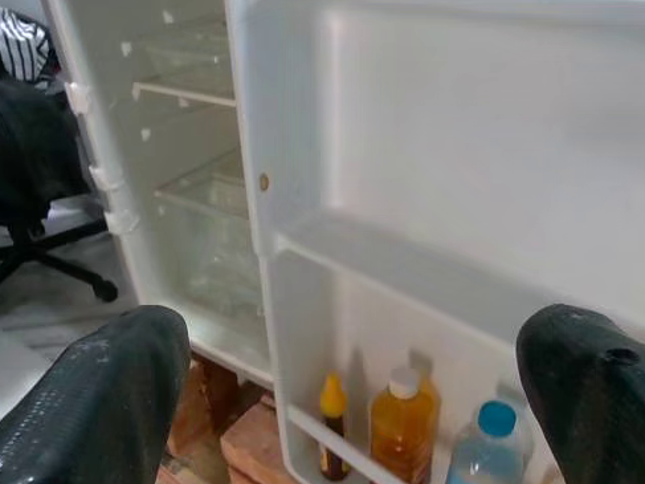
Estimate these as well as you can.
Between the yellow cap at pixel 333,399 and the blue cap at pixel 497,419, the one more in the foreground is the blue cap.
Measured in 3D, the distance from the orange juice bottle at pixel 401,422 to the blue cap at pixel 497,419 is 106mm.
From the image, the width of the blue cap at pixel 497,419 is estimated at 29mm.
From the viewpoint of this photo, the orange juice bottle at pixel 401,422 is 526mm away.
